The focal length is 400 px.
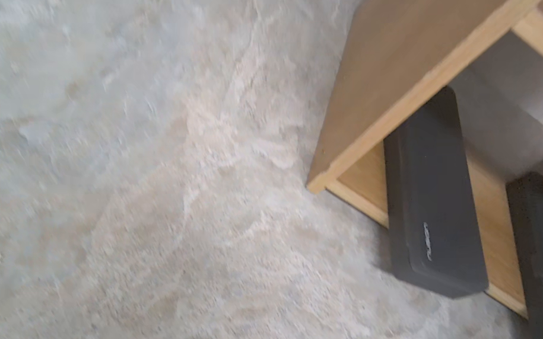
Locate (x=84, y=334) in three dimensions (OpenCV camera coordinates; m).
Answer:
(-0.099, 0.082, 0.193)

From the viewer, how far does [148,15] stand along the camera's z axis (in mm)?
325

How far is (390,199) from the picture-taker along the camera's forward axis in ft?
1.057

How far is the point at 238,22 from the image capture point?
1.229 ft

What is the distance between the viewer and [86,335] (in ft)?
0.636

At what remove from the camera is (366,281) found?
30.2 cm

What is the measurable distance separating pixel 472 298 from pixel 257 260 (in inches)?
8.09

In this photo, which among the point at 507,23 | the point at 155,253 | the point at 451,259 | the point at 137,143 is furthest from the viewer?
the point at 451,259

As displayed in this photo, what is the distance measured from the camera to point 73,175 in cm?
23.3

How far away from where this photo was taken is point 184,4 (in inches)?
13.85

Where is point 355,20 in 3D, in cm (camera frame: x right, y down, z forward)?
(8.5, -14.3, 45.4)

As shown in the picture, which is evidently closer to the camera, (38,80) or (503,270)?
(38,80)

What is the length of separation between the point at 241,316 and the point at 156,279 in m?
0.058

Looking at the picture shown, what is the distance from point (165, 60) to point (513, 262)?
0.336 metres

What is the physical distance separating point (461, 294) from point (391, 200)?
0.082 m

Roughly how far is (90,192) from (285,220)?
0.447 ft

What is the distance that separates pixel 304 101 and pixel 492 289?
0.217 meters

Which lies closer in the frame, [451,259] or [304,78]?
[451,259]

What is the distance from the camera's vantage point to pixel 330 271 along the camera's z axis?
29.1 cm

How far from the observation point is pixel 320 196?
321mm

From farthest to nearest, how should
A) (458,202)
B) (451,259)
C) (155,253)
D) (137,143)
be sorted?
(458,202) → (451,259) → (137,143) → (155,253)

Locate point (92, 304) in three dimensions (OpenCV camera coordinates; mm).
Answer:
(-99, 70, 203)

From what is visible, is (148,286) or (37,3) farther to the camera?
(37,3)
